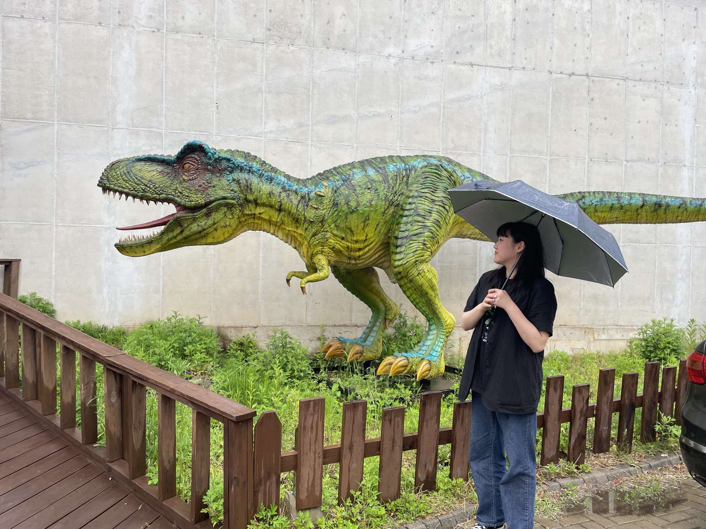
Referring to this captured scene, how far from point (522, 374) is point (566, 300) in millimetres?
5077

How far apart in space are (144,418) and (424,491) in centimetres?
166

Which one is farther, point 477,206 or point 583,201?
point 583,201

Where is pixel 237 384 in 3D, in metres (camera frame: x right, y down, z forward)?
(-0.99, 1.03, 4.15)

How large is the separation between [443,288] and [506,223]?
419 centimetres

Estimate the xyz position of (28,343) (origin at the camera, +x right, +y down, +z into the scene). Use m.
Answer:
(-2.41, 0.58, 3.60)

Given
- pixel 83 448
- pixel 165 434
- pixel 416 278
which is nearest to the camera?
pixel 165 434

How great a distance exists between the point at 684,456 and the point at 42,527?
3.32 m

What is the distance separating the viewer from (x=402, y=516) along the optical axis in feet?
8.64

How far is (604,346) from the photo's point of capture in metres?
6.86

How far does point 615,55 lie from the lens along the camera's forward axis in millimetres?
6820

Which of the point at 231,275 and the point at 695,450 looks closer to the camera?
the point at 695,450

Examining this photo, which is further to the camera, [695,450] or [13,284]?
[13,284]

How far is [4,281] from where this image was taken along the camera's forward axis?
5.41m

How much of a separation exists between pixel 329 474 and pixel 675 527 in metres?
2.03

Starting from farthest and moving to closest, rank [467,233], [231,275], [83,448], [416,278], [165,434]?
[231,275] > [467,233] > [416,278] > [83,448] > [165,434]

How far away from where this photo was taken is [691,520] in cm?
287

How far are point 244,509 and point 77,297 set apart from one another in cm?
451

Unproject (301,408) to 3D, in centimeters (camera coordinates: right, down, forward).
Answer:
(-25, 72, 241)

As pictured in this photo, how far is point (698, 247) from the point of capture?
7133 millimetres

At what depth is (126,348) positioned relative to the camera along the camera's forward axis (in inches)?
196

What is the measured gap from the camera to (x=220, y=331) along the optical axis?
5.94 meters

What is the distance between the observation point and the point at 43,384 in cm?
342
